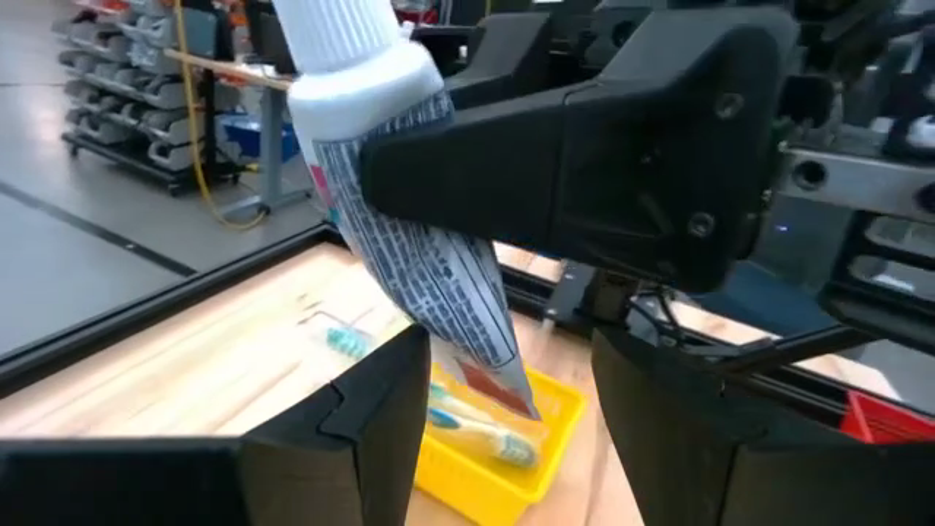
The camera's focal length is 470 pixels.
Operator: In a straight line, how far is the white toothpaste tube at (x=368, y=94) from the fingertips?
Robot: 0.063 m
